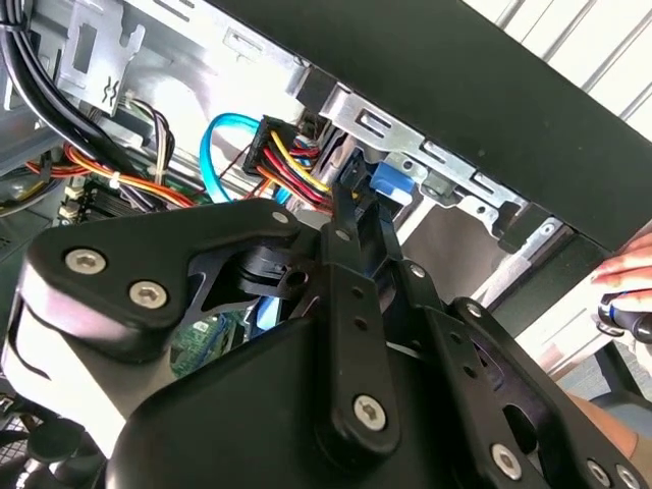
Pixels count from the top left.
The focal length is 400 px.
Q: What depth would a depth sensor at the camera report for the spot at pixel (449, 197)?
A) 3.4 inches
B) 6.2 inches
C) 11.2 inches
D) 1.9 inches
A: B) 6.2 inches
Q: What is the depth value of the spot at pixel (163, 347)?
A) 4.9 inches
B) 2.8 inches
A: B) 2.8 inches
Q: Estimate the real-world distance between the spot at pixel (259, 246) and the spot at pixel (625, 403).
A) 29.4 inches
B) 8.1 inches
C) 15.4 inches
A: A) 29.4 inches
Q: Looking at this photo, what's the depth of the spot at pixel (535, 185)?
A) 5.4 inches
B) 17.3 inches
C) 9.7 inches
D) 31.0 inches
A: A) 5.4 inches
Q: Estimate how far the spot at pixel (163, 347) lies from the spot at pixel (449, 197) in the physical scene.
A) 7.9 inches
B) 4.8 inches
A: B) 4.8 inches
